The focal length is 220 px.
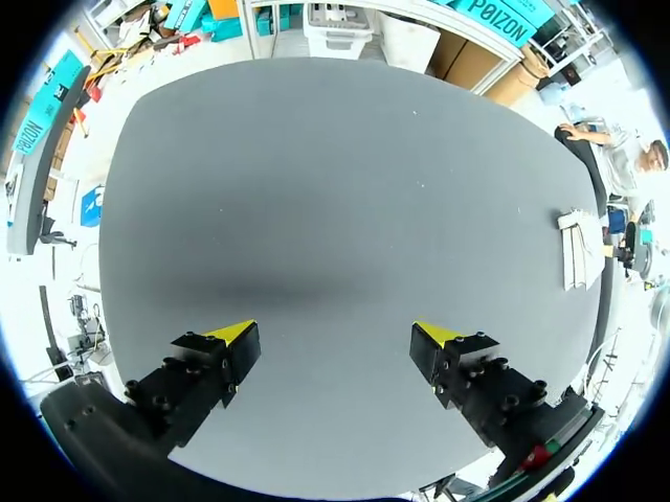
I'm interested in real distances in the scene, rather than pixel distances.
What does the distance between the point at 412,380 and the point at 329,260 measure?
163mm

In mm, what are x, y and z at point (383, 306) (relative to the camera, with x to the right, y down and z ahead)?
(47, 56, 204)

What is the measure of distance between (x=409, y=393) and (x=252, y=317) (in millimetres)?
191

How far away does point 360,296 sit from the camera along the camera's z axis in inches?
7.96

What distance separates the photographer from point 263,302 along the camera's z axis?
192 millimetres

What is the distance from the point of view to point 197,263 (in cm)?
18.6

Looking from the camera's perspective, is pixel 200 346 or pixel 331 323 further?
pixel 331 323

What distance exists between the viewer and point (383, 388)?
7.85 inches

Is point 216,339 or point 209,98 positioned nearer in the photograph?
point 216,339

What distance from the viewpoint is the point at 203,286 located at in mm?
186

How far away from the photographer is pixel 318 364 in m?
0.194

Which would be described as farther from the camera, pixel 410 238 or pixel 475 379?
pixel 410 238

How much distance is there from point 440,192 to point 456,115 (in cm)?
13.4

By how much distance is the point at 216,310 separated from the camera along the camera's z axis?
0.610 feet

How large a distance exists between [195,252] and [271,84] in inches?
8.26

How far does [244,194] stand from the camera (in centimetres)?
19.5

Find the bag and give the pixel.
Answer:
(578, 248)

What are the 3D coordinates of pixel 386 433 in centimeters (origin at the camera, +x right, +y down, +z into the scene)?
(6.4, 22.7, 19.6)
